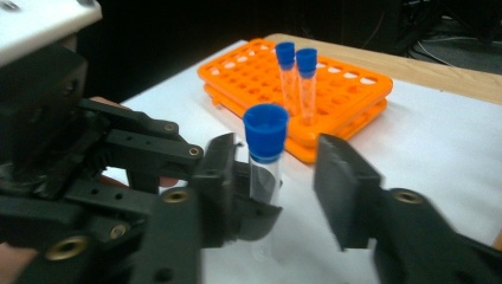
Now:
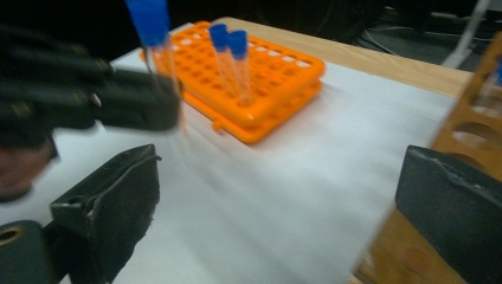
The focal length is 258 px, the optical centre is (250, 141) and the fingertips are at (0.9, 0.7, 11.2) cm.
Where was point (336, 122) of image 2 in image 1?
[405, 143]
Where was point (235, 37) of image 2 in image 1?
[304, 55]
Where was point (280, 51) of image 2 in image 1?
[340, 68]
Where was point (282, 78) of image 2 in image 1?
[345, 96]
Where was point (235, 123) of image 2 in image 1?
[295, 142]
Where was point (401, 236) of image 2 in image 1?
out of view
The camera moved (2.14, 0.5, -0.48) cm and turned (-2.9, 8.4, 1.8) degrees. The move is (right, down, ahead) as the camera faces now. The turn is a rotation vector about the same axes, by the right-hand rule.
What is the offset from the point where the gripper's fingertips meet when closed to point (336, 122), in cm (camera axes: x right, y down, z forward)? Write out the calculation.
Same point in image 1: (405, 143)
Lens distortion: small
Without the rotation = (405, 143) rotated by (2.9, -8.4, -1.8) degrees = (357, 126)
Shift in x = 357 − 336 = 21 px
Pixels from centre = 357 − 250 = 107 px
Depth = (focal length × move right − pixels from centre × move ahead) / shift = (258 × 2.14 − 107 × (-0.48)) / 21 = (552.12 − (-51.36)) / 21 = 603.48 / 21 = 28.7 cm
Right of the camera = (x − centre x) × depth / focal length = (336 − 250) × 28.7 / 258 = 9.6 cm
Down from the camera = (y − centre y) × depth / focal length = (122 − 141) × 28.7 / 258 = -2.1 cm
Offset = (right, down, depth) − fingertips = (9.6, -2.1, 28.7) − (0.9, 0.7, 11.2) = (8.7, -2.8, 17.5) cm
Between the fingers? no
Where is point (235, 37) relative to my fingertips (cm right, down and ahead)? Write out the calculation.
Same point in image 1: (304, 55)
Lens distortion: small
Without the rotation = (304, 55) rotated by (2.9, -8.4, -1.8) degrees = (263, 41)
Shift in x = 263 − 235 = 28 px
Pixels from centre = 263 − 250 = 13 px
Depth = (focal length × move right − pixels from centre × move ahead) / shift = (258 × 2.14 − 13 × (-0.48)) / 28 = (552.12 − (-6.24)) / 28 = 558.36 / 28 = 19.9 cm
Right of the camera = (x − centre x) × depth / focal length = (235 − 250) × 19.9 / 258 = -1.2 cm
Down from the camera = (y − centre y) × depth / focal length = (37 − 141) × 19.9 / 258 = -8.0 cm
Offset = (right, down, depth) − fingertips = (-1.2, -8.0, 19.9) − (0.9, 0.7, 11.2) = (-2.1, -8.7, 8.7) cm
Between the fingers? no
